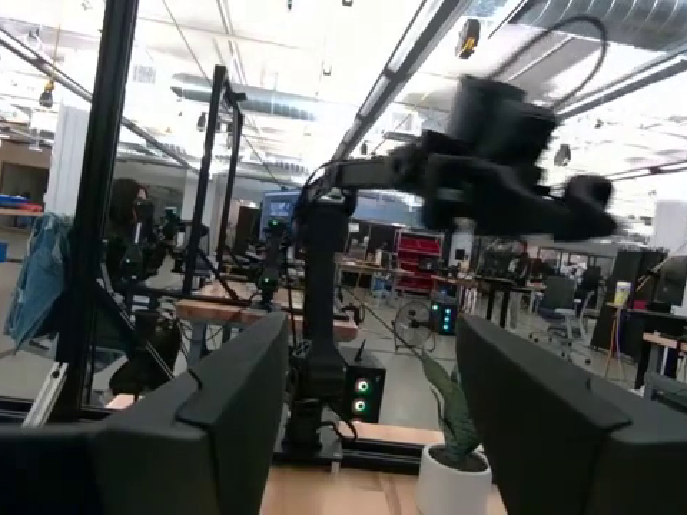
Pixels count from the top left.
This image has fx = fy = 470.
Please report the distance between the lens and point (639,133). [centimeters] It's roughly 480.7 centimeters from the lens.
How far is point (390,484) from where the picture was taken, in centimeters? About 68.6 centimeters from the camera.
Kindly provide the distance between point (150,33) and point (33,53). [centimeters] About 111.5 centimeters.
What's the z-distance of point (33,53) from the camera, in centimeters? Around 424.4 centimeters.
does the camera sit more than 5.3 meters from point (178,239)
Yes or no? no
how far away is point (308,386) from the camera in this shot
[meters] About 0.694 meters.
